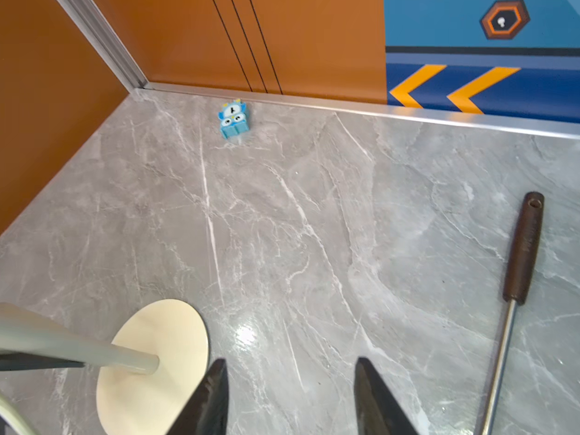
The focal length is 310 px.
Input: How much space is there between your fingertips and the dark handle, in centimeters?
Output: approximately 30.3 cm
